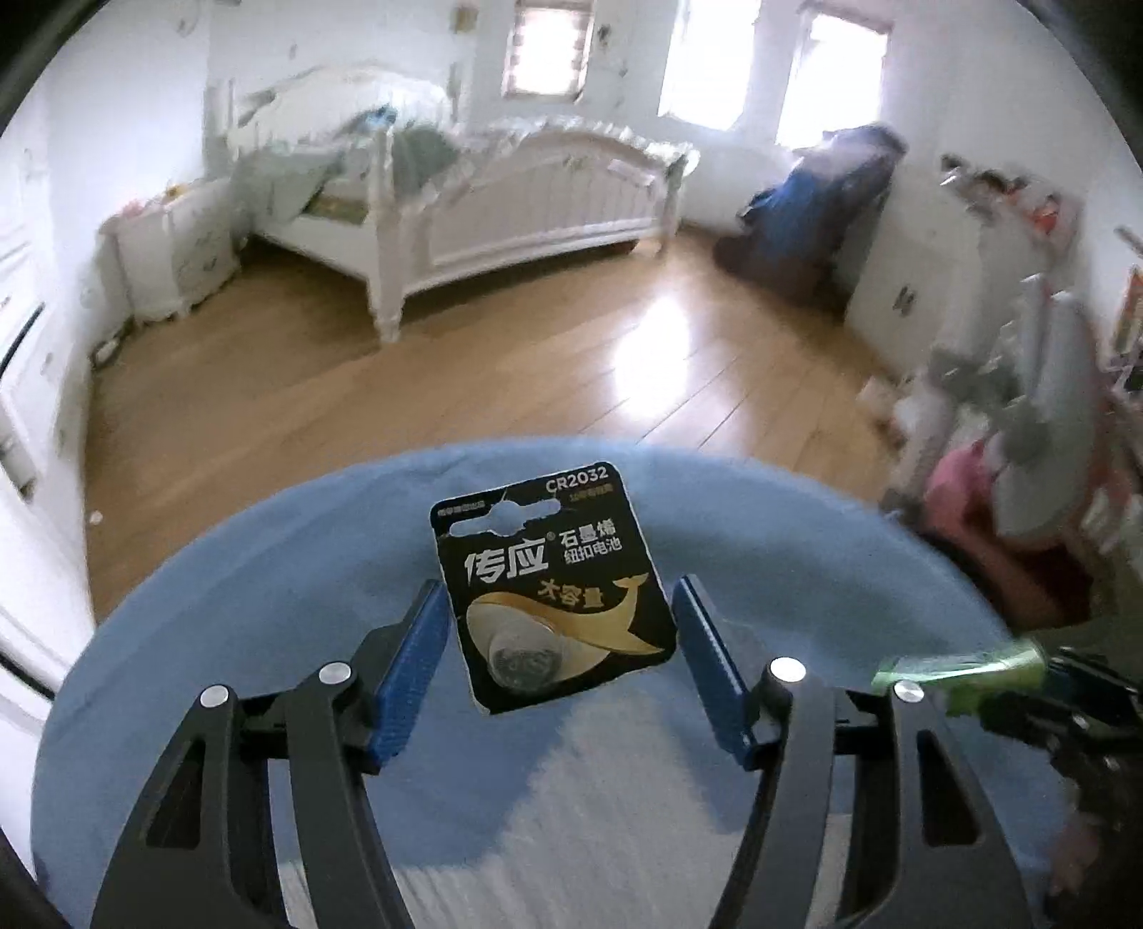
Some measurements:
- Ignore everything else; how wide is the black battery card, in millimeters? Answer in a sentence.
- To fit around the black battery card, the fingers should spread 56 mm.
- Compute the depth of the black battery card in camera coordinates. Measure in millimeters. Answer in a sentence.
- The camera sees the black battery card at a depth of 112 mm.
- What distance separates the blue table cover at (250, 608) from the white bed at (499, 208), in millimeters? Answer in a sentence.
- The white bed lies at a distance from the blue table cover of about 1565 mm.
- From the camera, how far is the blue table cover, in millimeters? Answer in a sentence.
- From the lens, the blue table cover is about 130 mm away.
